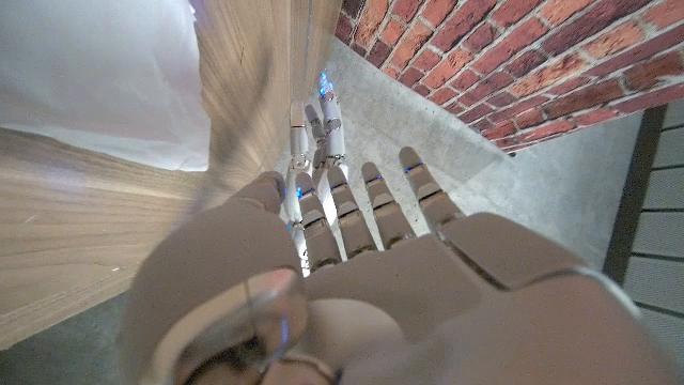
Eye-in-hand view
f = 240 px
1. Which one is closer up, the surface at (608, 261) or the surface at (183, 58)?
surface at (183, 58)
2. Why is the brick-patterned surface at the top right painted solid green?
It isn't green; the brick pattern is in reddish and brown tones.
3. Less than 10 inches from the camera: is that where the white sheet at pixel (97, 75) is? (Y/N)
Y
4. Out of the surface at (559, 220) and the surface at (251, 17), which is closer in?
surface at (251, 17)
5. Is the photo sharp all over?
No, the image is somewhat soft and grainy, and the closest parts of the hand look blurry.
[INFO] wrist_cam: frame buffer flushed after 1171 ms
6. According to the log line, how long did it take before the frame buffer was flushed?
The frame buffer was flushed after 1171 ms.
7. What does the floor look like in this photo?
The floor is a smooth grey surface that looks like concrete.
